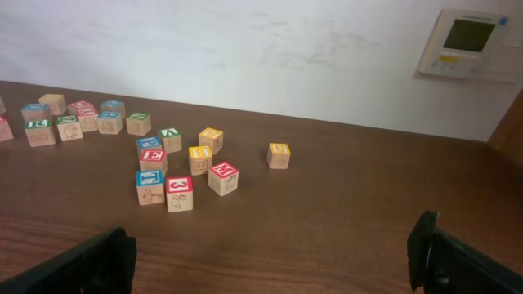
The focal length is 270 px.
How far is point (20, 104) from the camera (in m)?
0.517
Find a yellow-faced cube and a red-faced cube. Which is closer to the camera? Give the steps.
Yellow-faced cube: at (279, 156), depth: about 42.2 cm
Red-faced cube: at (153, 159), depth: about 36.4 cm
Depths: 36.4 < 42.2
Closer: red-faced cube
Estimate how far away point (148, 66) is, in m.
0.578
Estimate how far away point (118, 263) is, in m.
0.083
